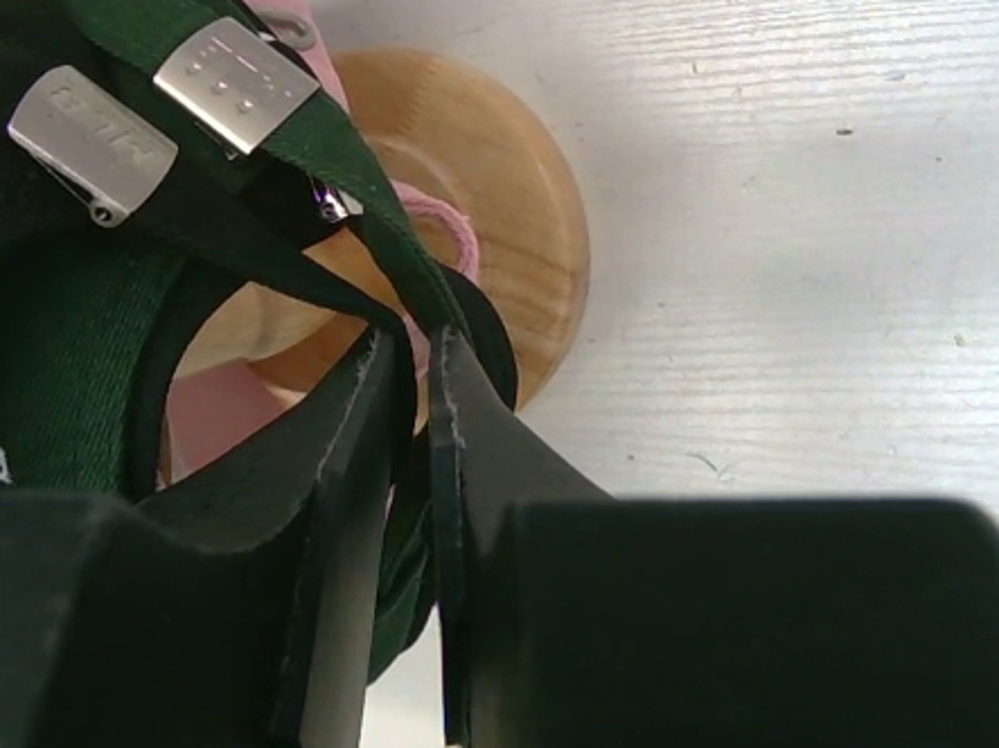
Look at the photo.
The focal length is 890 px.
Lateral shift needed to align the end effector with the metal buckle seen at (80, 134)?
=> left by 5.0 centimetres
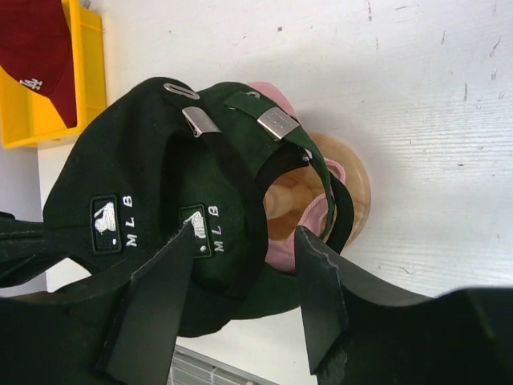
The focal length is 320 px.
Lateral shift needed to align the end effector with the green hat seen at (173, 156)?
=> left by 4.0 centimetres
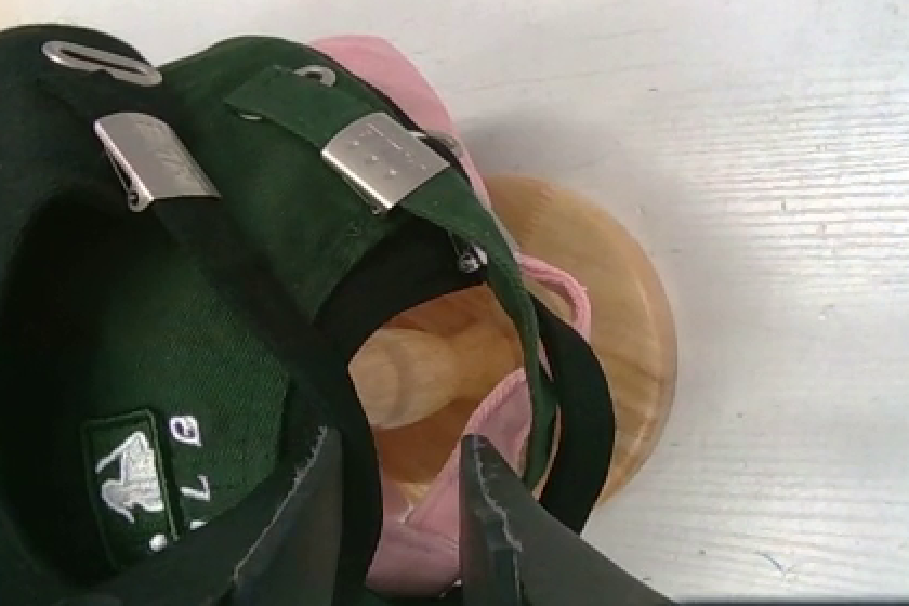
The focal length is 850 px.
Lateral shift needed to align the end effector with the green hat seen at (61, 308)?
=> left by 6.1 centimetres
